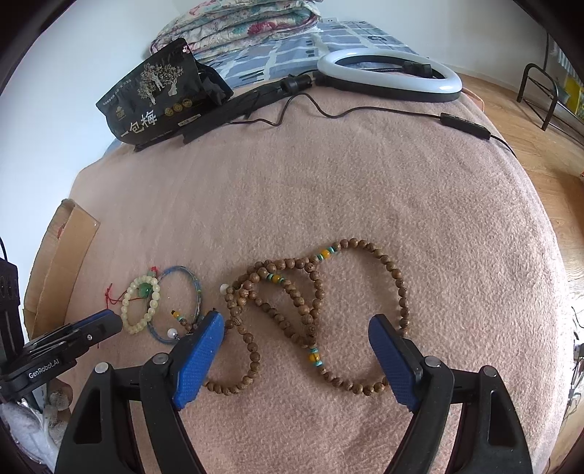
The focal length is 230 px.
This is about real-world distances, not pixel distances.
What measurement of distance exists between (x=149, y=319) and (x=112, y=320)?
1.52 inches

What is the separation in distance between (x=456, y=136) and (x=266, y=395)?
31.1 centimetres

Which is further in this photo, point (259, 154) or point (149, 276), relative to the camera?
point (259, 154)

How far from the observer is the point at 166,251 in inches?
7.87

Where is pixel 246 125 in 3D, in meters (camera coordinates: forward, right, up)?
(0.263, -0.064, 0.173)

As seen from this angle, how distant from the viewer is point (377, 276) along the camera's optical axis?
0.471 feet

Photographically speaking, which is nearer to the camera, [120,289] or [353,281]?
[353,281]

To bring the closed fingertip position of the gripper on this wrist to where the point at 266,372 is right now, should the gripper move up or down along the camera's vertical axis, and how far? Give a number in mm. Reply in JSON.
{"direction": "down", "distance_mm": 42}

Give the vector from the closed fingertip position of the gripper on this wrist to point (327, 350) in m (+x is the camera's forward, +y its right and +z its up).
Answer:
(0.002, 0.020, -0.025)

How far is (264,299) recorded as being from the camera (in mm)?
155

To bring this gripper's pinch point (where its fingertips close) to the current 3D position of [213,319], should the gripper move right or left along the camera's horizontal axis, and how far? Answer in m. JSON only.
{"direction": "left", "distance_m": 0.039}

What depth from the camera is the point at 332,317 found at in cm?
13.9

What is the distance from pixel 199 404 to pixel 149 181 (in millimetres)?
296

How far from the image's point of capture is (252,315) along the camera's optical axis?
0.151m

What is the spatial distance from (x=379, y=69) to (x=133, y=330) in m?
0.506

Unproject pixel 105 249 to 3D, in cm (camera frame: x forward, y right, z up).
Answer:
(23.7, -26.8, 0.5)

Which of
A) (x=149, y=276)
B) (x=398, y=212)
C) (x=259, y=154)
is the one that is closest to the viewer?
(x=398, y=212)

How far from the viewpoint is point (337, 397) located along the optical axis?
11.8 centimetres

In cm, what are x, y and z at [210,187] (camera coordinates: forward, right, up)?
(22.3, -9.0, 7.1)

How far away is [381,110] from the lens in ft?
0.726

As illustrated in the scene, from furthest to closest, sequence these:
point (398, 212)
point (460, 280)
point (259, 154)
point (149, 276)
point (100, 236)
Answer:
point (100, 236)
point (259, 154)
point (149, 276)
point (398, 212)
point (460, 280)

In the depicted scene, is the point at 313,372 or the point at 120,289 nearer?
the point at 313,372

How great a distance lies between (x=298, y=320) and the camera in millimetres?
143

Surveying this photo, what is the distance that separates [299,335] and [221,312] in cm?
6.3

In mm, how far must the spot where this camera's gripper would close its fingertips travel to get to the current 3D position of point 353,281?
46

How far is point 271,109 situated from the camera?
0.269m

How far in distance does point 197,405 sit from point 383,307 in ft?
0.507
